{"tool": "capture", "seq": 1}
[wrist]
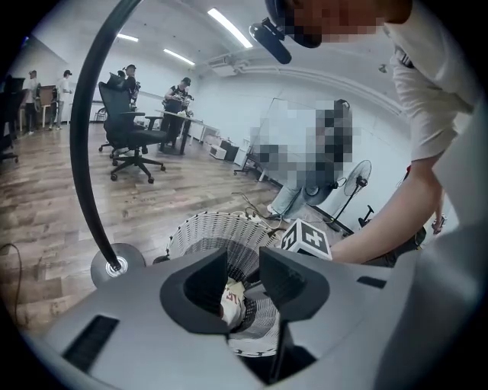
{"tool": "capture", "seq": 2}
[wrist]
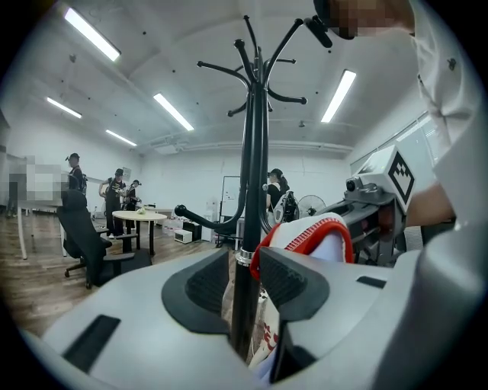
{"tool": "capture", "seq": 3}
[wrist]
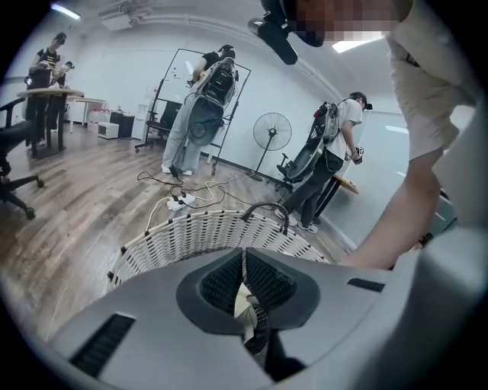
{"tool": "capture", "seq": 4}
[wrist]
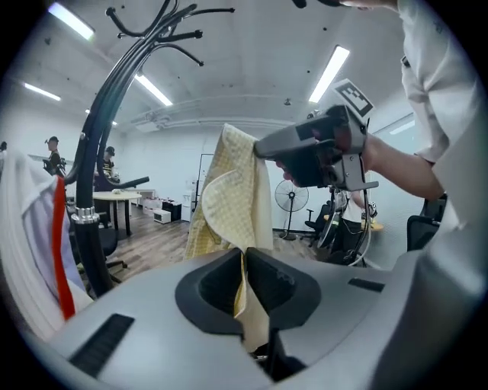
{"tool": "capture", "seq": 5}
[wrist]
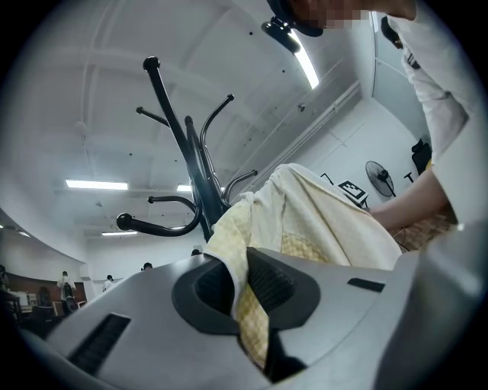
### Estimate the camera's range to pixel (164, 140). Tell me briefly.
Along the camera's viewing axis, pixel (164, 140) is 6.8 feet out.

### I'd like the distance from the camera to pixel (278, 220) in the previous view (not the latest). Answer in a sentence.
From the look of it, pixel (278, 220) in the previous view (not the latest) is 10.0 feet from the camera.

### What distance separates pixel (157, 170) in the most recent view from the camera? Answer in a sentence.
The distance from the camera to pixel (157, 170) in the most recent view comes out to 8.2 feet.

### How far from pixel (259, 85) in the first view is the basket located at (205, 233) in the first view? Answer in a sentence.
The straight-line distance between the basket located at (205, 233) in the first view and pixel (259, 85) in the first view is 13.8 feet.

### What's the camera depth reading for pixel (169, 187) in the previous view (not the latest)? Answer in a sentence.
Looking through the camera, pixel (169, 187) in the previous view (not the latest) is about 10.7 feet away.

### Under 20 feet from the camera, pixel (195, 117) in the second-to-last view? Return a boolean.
True

